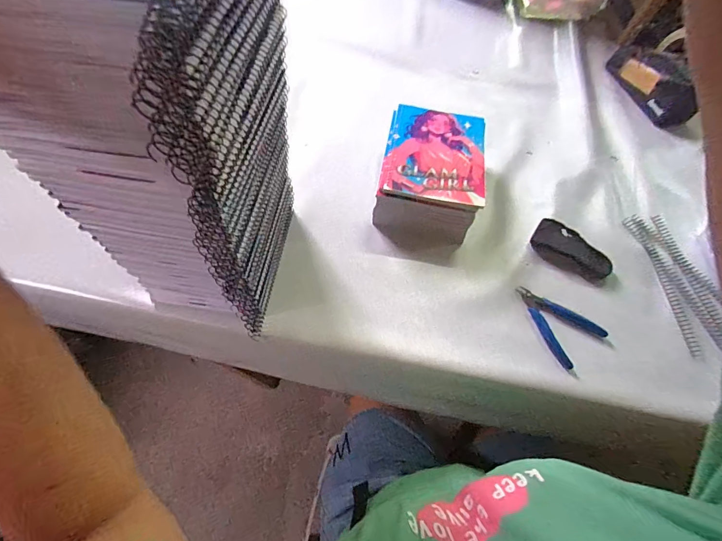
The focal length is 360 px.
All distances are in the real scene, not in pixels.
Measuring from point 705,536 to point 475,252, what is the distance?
16.46 inches

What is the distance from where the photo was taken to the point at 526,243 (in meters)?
0.57

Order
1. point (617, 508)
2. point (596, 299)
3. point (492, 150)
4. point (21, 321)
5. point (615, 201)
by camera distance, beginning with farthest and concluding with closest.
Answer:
point (492, 150)
point (615, 201)
point (596, 299)
point (617, 508)
point (21, 321)

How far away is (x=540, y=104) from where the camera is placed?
713 mm

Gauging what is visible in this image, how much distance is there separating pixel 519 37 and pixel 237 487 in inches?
43.10

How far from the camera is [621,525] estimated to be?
194 millimetres

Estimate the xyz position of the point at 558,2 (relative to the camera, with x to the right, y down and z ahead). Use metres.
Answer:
(0.560, -0.765, 1.099)

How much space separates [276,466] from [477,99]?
79.2cm

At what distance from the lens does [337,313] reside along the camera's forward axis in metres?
0.50

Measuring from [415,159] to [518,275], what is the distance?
23.3 cm

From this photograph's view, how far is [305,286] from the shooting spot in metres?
0.52

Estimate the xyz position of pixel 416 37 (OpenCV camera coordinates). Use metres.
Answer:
(0.125, -0.534, 0.859)

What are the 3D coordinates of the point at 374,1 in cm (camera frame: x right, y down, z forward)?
(2.8, -65.6, 90.9)

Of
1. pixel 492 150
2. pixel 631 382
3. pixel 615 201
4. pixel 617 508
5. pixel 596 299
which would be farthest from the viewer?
pixel 492 150

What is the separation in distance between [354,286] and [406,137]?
253 millimetres

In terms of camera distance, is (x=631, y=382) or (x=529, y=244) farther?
(x=529, y=244)

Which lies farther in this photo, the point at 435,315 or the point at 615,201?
the point at 615,201

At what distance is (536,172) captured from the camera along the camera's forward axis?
66.0 centimetres

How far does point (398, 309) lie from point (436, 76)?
54.4 cm

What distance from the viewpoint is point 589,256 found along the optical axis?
563mm

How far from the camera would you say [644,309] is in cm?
54.4

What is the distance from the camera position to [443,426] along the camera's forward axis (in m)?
0.55
